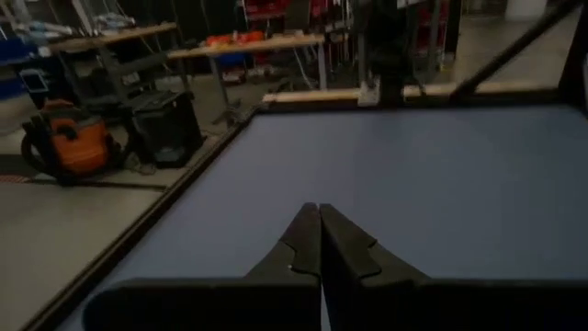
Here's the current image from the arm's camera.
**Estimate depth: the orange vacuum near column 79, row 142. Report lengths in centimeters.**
Estimated at 246.8 centimeters.

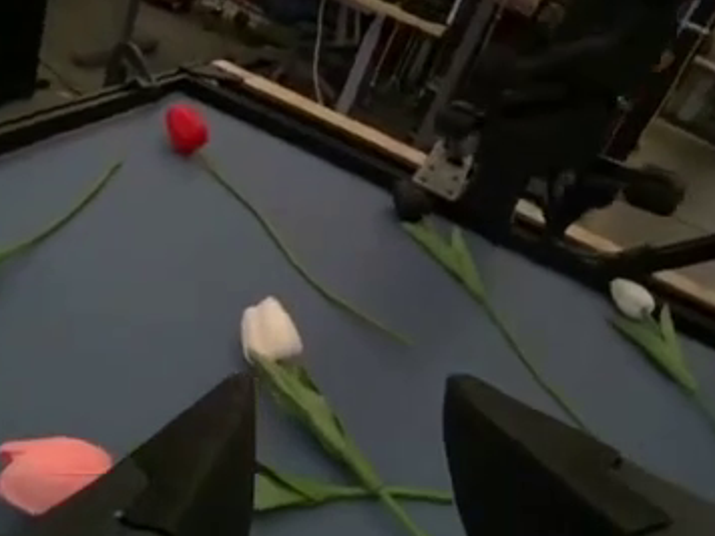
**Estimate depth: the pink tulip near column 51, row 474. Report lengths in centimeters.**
Estimated at 24.5 centimeters.

